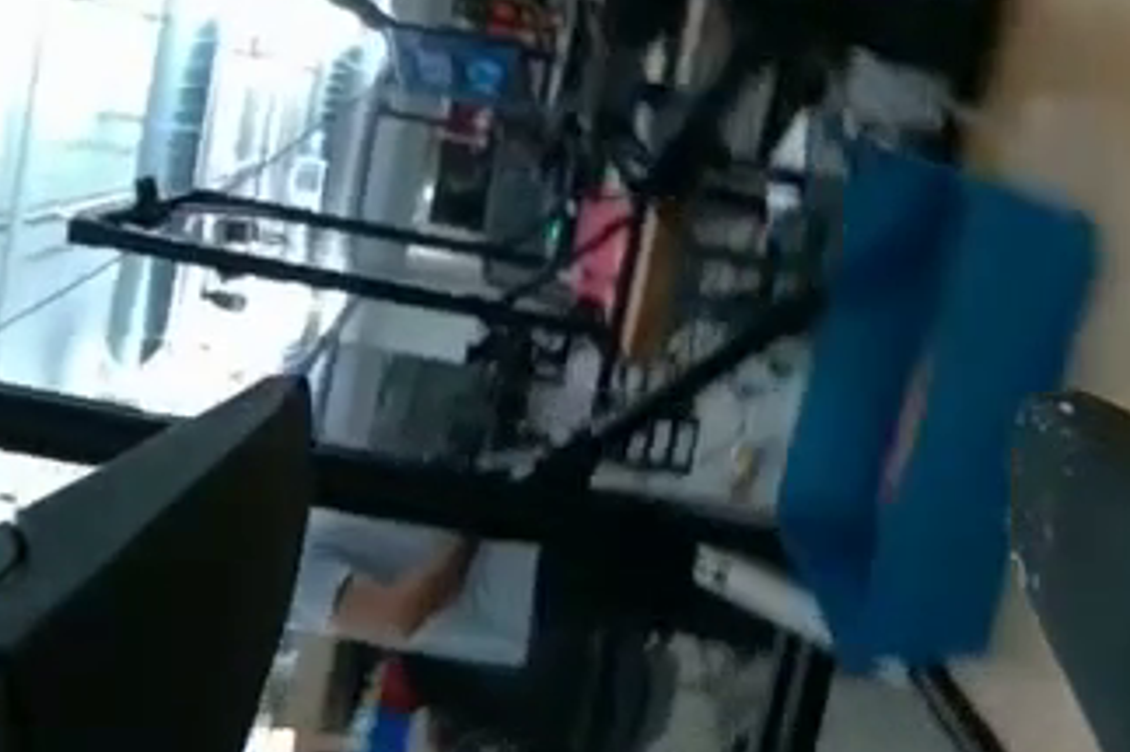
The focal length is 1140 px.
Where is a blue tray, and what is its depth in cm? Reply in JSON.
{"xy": [925, 410], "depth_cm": 54.4}
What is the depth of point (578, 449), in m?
0.746
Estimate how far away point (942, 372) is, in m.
0.541
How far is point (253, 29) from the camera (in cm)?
447.7
